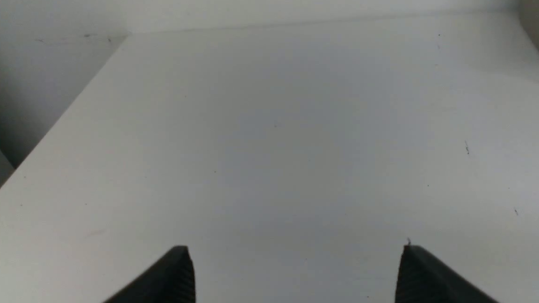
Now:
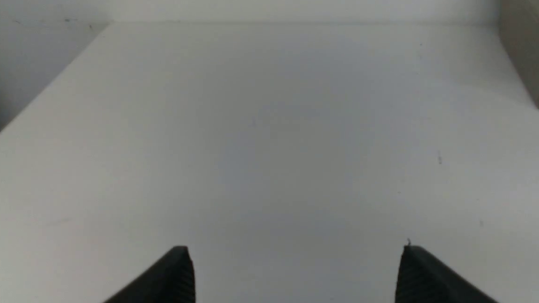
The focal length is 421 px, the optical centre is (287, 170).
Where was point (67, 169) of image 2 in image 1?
[95, 180]
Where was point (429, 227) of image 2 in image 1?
[459, 220]
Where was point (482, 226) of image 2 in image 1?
[514, 215]
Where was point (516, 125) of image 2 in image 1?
out of view
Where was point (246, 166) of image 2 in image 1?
[269, 168]
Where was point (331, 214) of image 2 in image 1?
[357, 212]
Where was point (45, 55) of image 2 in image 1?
[67, 72]
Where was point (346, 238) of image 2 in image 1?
[374, 234]
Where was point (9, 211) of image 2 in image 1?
[42, 224]
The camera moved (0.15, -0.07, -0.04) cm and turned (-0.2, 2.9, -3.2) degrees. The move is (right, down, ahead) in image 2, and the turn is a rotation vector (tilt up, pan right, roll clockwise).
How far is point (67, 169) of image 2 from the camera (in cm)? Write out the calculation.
In image 1: (95, 180)
Lens distortion: small
Without the rotation = (95, 180) rotated by (0.2, -2.9, 3.2) degrees = (68, 167)
Disparity in y = 167 - 169 = -2 px, too small to triangulate
Depth ≈ 35.0 cm
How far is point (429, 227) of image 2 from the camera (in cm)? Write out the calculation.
In image 1: (459, 220)
Lens distortion: small
Without the rotation = (459, 220) rotated by (0.2, -2.9, 3.2) degrees = (432, 226)
Disparity in x = 432 - 429 = 3 px, too small to triangulate
Depth ≈ 29.9 cm
